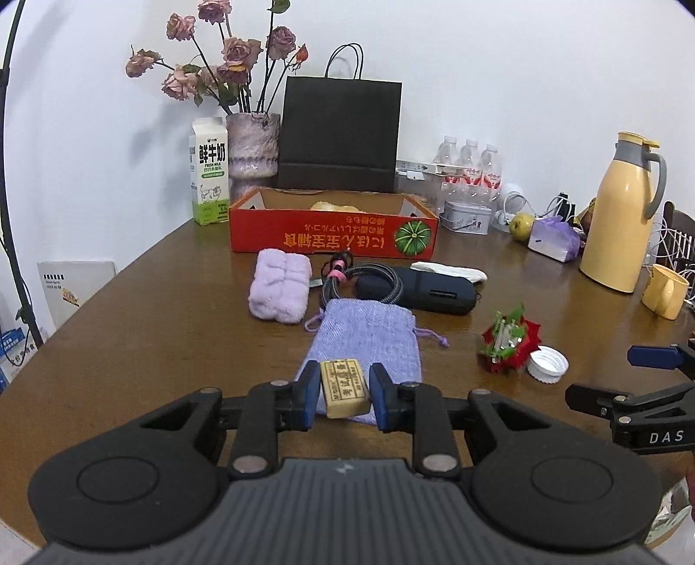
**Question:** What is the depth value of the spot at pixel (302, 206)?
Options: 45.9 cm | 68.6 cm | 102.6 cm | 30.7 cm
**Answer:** 68.6 cm

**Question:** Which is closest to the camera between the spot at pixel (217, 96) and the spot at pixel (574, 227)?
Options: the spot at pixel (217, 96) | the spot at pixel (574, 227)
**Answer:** the spot at pixel (217, 96)

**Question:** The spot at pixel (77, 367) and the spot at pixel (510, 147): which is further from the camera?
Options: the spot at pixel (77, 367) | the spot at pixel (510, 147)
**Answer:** the spot at pixel (510, 147)

